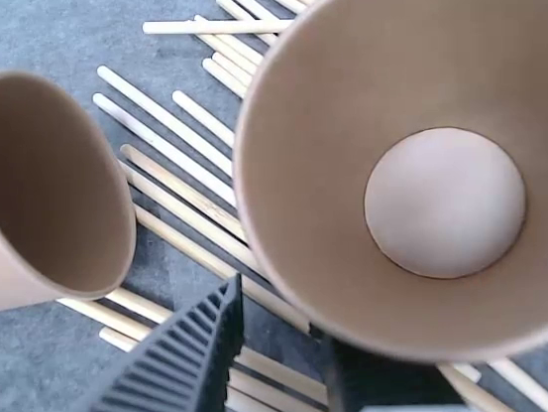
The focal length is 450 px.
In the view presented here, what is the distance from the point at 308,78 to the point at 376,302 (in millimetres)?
56

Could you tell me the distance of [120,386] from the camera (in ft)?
0.279

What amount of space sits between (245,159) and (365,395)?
5.3 centimetres

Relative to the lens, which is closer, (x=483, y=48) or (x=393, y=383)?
(x=393, y=383)

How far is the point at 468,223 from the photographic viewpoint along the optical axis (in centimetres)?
15.7

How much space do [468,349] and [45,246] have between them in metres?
0.146

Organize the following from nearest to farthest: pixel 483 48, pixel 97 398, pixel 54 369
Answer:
1. pixel 97 398
2. pixel 483 48
3. pixel 54 369

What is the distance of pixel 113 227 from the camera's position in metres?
0.171

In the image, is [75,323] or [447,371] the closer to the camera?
[447,371]

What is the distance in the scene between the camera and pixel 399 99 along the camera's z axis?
5.48 inches

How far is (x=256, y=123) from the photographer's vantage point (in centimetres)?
10.0

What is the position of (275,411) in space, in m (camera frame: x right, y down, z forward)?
(0.001, 0.068, 0.148)

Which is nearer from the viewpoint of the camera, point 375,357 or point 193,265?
point 375,357

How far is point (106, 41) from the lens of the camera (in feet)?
0.748

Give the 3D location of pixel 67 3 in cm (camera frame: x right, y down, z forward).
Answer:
(-11.0, -10.8, 24.3)

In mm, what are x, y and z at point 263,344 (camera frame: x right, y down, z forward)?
(-4, 49, 159)

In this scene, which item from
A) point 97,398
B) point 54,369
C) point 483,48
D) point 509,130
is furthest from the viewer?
point 54,369

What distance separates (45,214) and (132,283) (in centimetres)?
4.1

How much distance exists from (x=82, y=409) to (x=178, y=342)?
0.025 meters

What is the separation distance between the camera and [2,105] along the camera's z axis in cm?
13.3

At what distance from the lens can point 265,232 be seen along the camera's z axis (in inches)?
3.83

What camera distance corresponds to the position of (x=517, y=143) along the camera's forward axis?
13.8 cm

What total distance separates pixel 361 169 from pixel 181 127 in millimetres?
84
